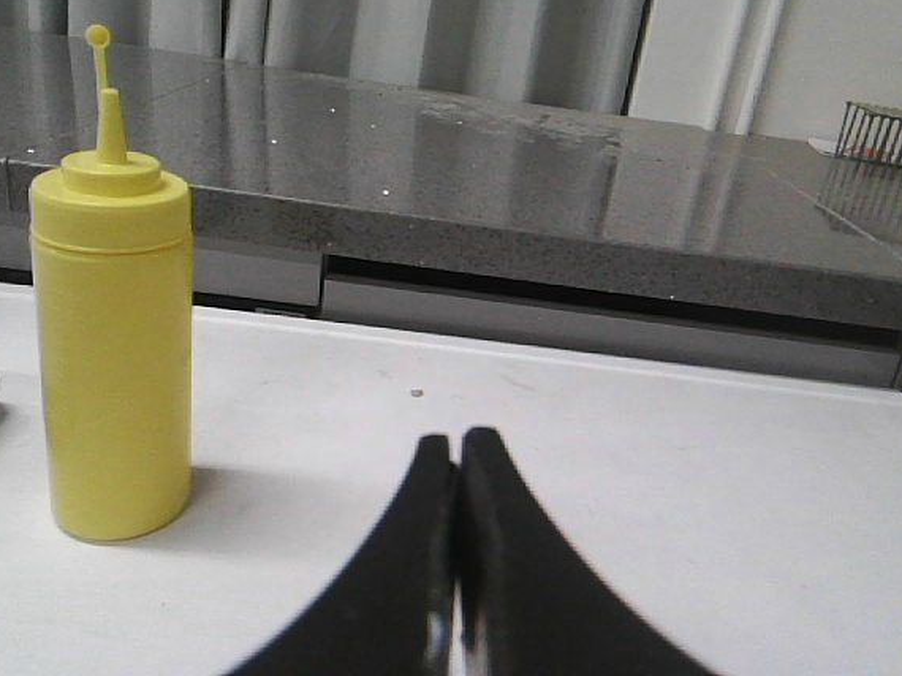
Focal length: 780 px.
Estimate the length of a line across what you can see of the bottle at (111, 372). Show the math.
Physical size ≈ 19.8 cm
Edges: (111, 87), (111, 539)
Size in the image = 539 − 87 = 452 px
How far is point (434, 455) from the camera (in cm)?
10.3
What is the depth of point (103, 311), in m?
0.311
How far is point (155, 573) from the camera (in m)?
0.345
